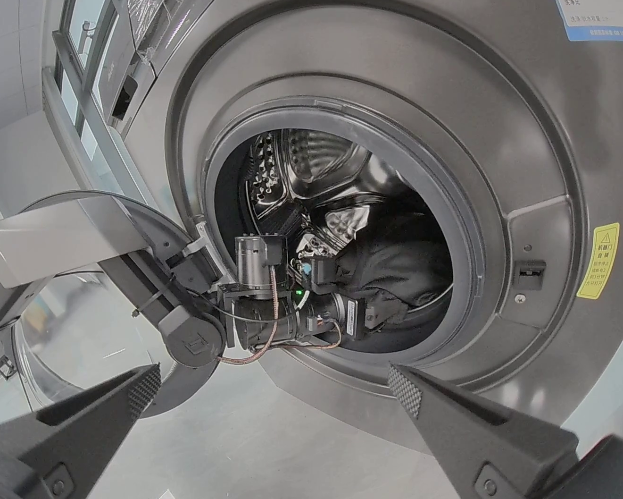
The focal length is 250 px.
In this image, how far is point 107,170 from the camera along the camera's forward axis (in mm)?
1820

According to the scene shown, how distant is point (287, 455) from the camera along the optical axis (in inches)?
18.31

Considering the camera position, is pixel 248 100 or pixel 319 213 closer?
pixel 248 100

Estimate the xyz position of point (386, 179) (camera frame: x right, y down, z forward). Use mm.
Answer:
(142, -130, 452)

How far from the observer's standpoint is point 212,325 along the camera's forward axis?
0.207 meters

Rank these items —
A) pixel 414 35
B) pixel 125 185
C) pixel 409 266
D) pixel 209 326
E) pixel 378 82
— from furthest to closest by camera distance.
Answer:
pixel 125 185 → pixel 409 266 → pixel 209 326 → pixel 378 82 → pixel 414 35

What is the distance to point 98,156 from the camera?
179.1 centimetres

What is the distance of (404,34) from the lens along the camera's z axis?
101mm

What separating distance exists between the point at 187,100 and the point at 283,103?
0.399 feet

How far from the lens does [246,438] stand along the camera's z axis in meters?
0.525

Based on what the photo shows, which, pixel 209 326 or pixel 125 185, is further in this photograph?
pixel 125 185

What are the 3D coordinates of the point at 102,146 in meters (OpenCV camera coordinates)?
(-1.875, -0.960, 1.635)

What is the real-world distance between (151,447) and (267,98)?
92.1 cm

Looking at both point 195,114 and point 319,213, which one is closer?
point 195,114

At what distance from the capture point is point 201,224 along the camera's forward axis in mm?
338

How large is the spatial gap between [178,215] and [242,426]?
572 millimetres

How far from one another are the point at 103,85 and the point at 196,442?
852 mm

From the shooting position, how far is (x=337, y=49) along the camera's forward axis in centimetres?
12.3

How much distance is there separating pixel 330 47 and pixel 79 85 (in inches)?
109.82

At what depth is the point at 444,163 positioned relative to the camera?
137mm

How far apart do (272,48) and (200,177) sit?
0.598ft

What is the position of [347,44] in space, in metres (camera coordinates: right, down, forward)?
(0.026, -0.119, 0.118)

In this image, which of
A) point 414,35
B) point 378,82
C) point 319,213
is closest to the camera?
point 414,35
